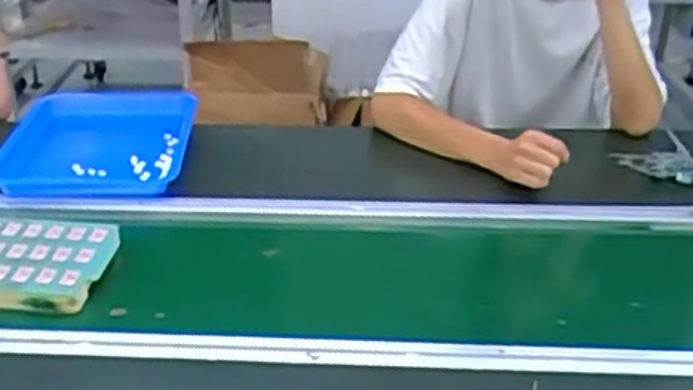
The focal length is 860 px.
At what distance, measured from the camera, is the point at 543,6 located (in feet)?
5.093

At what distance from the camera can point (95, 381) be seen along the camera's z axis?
38.27 inches

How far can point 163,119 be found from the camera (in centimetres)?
155.9

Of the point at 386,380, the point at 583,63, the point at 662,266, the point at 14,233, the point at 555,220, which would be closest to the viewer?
the point at 386,380

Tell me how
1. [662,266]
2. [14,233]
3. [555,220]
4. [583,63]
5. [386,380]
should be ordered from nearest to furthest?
[386,380]
[14,233]
[555,220]
[662,266]
[583,63]

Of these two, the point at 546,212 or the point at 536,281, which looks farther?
the point at 536,281

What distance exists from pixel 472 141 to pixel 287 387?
2.018 ft

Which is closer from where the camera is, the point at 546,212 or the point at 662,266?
the point at 546,212

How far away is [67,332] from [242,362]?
217 mm

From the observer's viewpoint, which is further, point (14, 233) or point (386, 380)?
point (14, 233)

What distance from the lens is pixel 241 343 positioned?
0.994 metres

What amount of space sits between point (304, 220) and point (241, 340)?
0.338 metres

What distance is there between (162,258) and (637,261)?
31.12 inches

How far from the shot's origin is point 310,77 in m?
2.638

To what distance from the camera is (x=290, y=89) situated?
99.70 inches

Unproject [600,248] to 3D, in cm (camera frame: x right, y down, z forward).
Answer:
(42.4, 9.1, 147.8)

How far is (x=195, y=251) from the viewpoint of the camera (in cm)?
140.7

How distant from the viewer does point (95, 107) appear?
1.623 meters

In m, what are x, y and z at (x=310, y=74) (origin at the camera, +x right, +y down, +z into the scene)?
(-0.111, -0.368, 2.647)

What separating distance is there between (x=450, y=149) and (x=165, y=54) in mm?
1543

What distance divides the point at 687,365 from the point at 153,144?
92.0 centimetres

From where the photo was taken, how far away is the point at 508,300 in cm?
167.5

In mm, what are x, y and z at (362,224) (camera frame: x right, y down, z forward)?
(24, 46, 1312)
